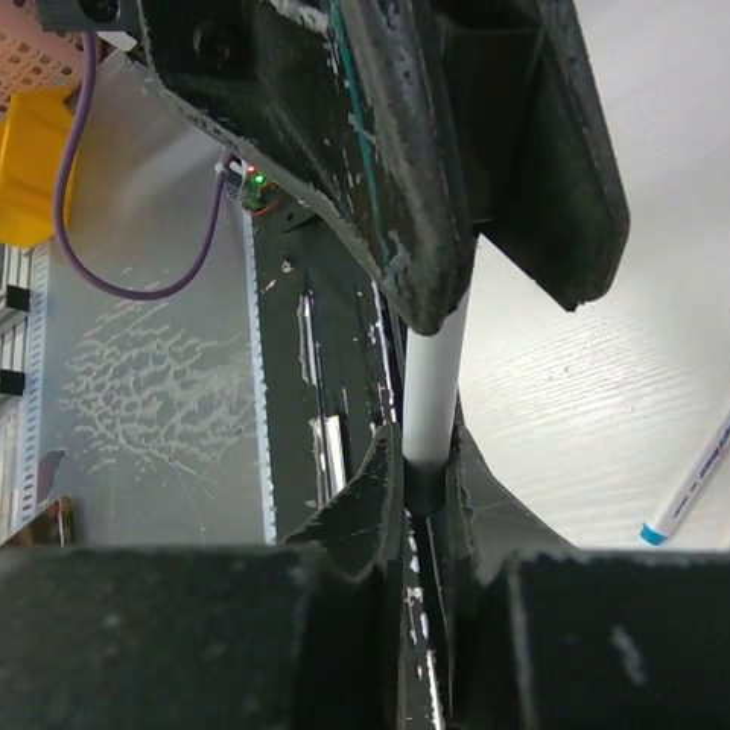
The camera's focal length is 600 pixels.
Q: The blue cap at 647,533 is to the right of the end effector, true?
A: yes
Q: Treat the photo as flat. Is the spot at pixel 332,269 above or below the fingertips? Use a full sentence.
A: The spot at pixel 332,269 appears above the fingertips in the photo.
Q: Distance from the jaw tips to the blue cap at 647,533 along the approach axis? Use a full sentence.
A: Looking down the gripper's axis, the fingertips are behind the blue cap at 647,533 by 3.4 centimetres.
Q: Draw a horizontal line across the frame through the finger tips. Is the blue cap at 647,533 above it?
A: No.
